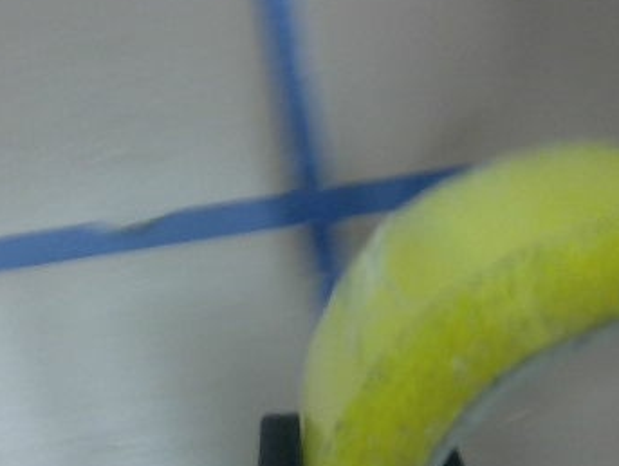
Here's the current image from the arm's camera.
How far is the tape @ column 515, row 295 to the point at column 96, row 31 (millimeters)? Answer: 161 mm.
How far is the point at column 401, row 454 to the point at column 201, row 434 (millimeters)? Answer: 144 mm.
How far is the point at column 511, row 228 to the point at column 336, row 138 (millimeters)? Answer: 119 mm.
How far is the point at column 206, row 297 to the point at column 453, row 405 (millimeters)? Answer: 137 mm.
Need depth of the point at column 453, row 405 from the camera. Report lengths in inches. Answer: 4.8 in.
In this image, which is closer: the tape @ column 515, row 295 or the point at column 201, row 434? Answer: The tape @ column 515, row 295.
